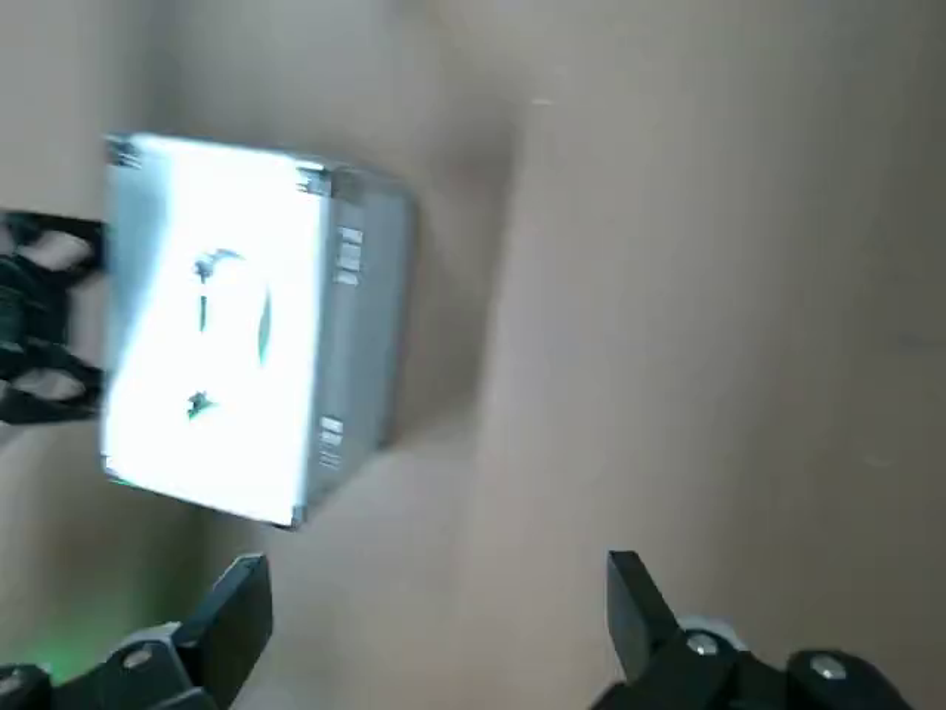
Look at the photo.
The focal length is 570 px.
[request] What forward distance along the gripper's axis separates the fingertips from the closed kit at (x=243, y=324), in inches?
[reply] 8.6 inches
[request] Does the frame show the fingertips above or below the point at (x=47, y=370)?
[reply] below
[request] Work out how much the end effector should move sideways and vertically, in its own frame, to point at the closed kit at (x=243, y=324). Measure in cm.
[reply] left by 14.2 centimeters; up by 5.1 centimeters
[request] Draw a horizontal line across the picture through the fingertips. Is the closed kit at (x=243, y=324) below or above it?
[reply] above
